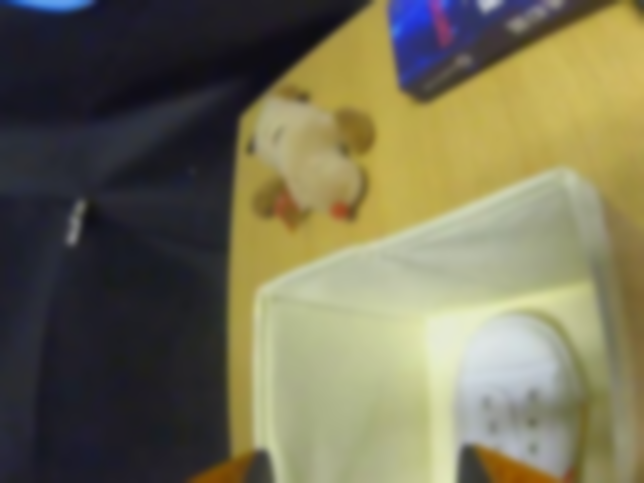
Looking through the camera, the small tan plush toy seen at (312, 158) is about 47.7 centimetres away.
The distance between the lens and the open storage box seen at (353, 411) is 28.1 centimetres.
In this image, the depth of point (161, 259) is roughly 95.8 centimetres.
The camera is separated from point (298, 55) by 72.2 centimetres.
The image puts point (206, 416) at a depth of 87.5 centimetres.
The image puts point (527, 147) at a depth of 33.1 centimetres.
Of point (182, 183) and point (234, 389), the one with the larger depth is point (182, 183).
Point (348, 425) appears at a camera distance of 27.7 centimetres.
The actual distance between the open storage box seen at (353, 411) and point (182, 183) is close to 86.3 centimetres.
